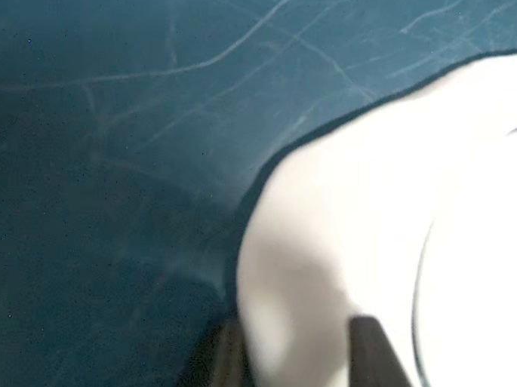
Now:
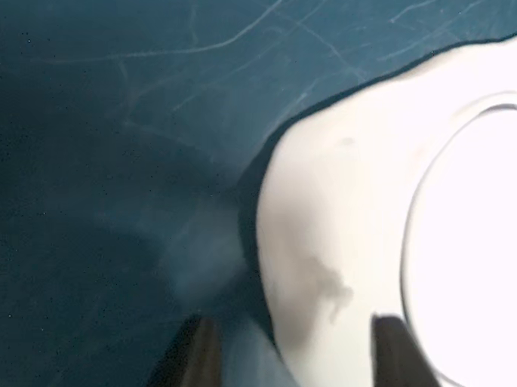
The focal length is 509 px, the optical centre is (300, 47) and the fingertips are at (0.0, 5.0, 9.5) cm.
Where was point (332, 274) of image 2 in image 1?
[332, 327]
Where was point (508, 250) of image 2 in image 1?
out of view
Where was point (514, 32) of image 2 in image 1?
out of view
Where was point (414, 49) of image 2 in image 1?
[429, 63]
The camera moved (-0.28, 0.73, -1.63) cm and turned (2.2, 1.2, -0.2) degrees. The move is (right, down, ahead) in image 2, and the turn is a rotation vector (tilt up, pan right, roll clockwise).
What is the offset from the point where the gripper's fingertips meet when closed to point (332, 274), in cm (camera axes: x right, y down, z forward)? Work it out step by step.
Same point in image 1: (332, 327)
Lens distortion: small
With the camera's turn undone = (332, 327) rotated by (-2.2, -1.2, 0.2) degrees = (321, 353)
Shift in y = 353 - 274 = 79 px
Pixels from centre = 353 - 47 = 306 px
Depth = (focal length · move down - pixels from centre · move ahead) / shift = (509 · 0.73 - 306 · (-1.63)) / 79 = (371.57 - (-498.78)) / 79 = 870.35 / 79 = 11.0 cm
Right of the camera ≈ 0.7 cm
Down from the camera ≈ 4.6 cm
Offset = (right, down, depth) - fingertips = (0.7, 4.6, 11.0) - (0.0, 5.0, 9.5) = (0.7, -0.4, 1.5) cm
Is that point where the fingertips would close? no
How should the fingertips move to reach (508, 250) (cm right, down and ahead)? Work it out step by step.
Same point in image 1: out of view, so can't triangulate
Estimated depth ≈ 13.4 cm
Right of the camera ≈ 5.5 cm
Down from the camera ≈ 5.0 cm
Offset = (right, down, depth) - fingertips = (5.5, 5.0, 13.4) - (0.0, 5.0, 9.5) = (5.5, 0.0, 3.9) cm
Is that point where the fingertips would close? no
